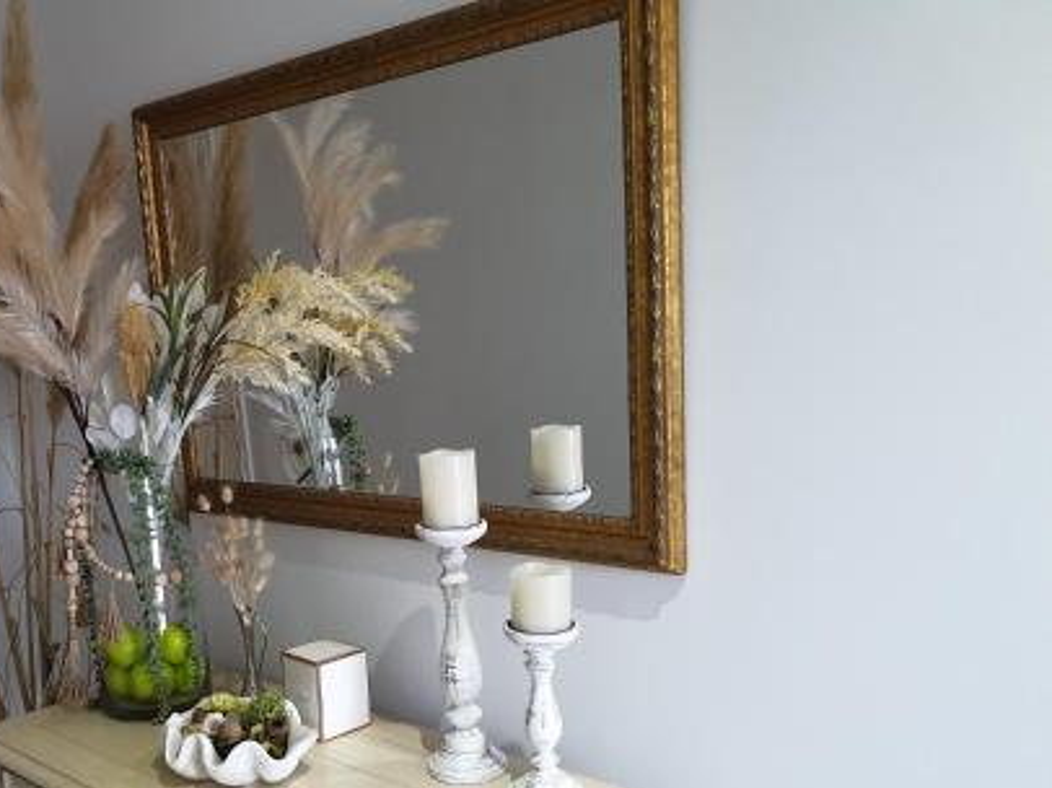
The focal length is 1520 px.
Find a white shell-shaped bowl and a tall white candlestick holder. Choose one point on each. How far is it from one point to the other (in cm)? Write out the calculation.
White shell-shaped bowl: at (239, 758), depth ≈ 179.9 cm
Tall white candlestick holder: at (459, 670), depth ≈ 180.5 cm
Offset in the image plane ≈ 28.0 cm
Depth offset = 180.5 − 179.9 = 0.6 cm
Total distance = √(offset in the image plane² + depth offset²) = √(28.0² + 0.6²) = 28.0 cm
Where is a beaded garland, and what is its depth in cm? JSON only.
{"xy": [94, 561], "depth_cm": 210.6}
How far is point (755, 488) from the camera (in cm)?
165.2
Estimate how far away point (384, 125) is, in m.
1.913
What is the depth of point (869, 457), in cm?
157.0
